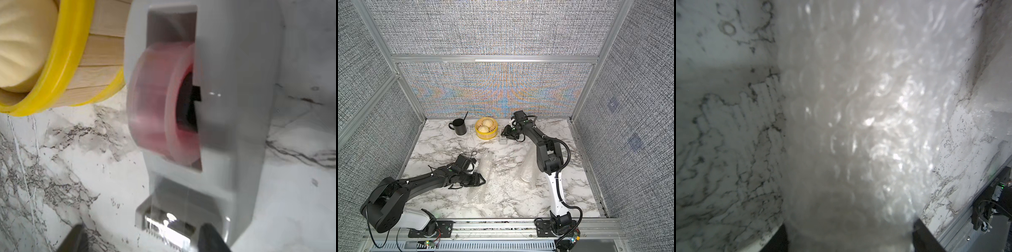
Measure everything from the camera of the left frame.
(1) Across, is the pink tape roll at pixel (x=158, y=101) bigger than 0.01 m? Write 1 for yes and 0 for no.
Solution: 1
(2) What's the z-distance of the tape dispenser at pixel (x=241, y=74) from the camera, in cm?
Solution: 9.2 cm
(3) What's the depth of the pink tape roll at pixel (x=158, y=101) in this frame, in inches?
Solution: 3.6 in
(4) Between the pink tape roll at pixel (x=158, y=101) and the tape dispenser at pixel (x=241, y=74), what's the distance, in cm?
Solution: 3.2 cm
